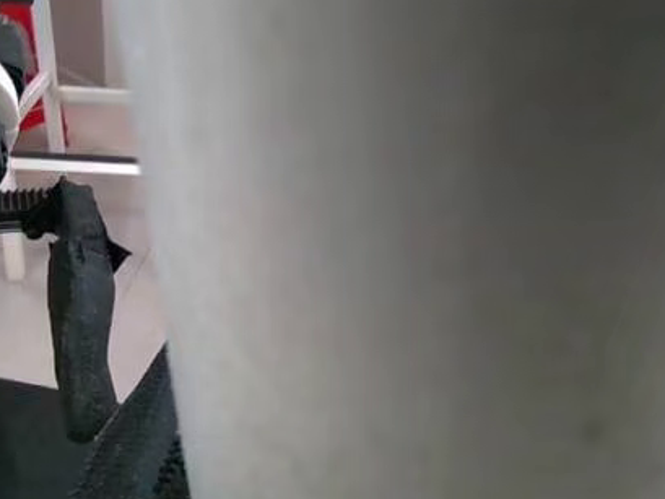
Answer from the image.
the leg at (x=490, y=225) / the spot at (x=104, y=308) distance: 16.3 centimeters.
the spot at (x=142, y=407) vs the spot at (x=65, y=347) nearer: The spot at (x=142, y=407).
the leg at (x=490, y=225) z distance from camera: 4.7 centimeters.
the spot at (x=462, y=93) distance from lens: 4.3 centimeters.
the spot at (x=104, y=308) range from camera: 19.0 centimeters.
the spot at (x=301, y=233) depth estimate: 5.0 centimeters.
